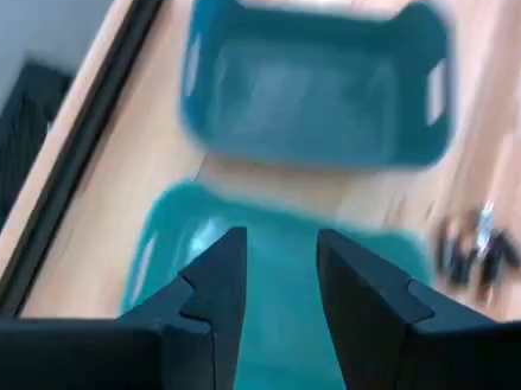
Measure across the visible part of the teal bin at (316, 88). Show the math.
Real size ≈ 14.2 cm
Edges: (311, 166), (325, 13)
Size in pixels = √((325 - 311)² + (166 - 13)²) = 154 px
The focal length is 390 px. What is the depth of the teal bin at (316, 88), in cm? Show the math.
Depth = focal length × real size / size in pixels = 390 × 14.2 / 154 = 36.0 cm
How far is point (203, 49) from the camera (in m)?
0.327
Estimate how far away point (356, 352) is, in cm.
7.8
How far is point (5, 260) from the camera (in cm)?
31.6
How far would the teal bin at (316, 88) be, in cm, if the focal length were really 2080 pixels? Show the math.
Depth = focal length × real size / size in pixels = 2080 × 14.2 / 154 = 191.8 cm
